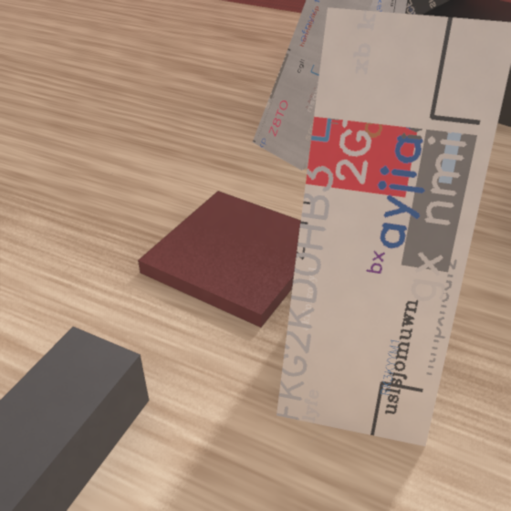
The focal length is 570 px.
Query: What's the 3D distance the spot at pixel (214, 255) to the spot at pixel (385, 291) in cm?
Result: 11
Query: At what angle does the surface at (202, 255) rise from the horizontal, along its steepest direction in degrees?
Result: 0
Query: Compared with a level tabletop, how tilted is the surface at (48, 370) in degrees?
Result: 0
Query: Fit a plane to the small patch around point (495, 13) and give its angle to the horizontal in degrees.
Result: 0
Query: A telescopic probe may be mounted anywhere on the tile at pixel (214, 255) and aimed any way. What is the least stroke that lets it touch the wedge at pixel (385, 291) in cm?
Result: 1
